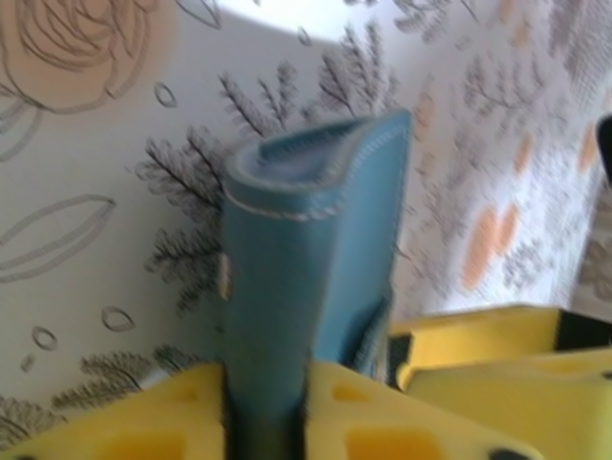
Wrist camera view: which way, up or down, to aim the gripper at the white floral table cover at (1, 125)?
up
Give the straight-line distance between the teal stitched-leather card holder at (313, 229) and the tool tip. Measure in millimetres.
39 millimeters
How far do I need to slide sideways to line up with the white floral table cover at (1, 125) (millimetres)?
left 33 millimeters
